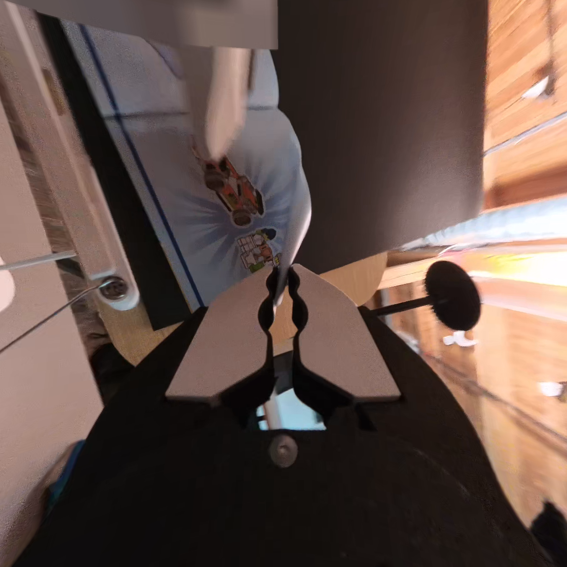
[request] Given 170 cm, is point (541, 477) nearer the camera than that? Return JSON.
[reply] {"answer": false}
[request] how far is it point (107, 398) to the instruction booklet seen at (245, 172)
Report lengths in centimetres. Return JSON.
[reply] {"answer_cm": 119.2}
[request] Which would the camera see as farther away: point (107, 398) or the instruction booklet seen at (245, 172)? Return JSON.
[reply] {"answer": "point (107, 398)"}
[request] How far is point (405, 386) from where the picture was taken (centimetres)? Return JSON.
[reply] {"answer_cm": 6.6}
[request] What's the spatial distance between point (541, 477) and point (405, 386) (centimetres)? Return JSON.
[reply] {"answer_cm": 450.7}
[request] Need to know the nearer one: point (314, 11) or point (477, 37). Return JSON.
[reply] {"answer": "point (314, 11)"}
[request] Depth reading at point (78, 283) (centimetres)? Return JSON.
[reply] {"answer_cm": 32.3}
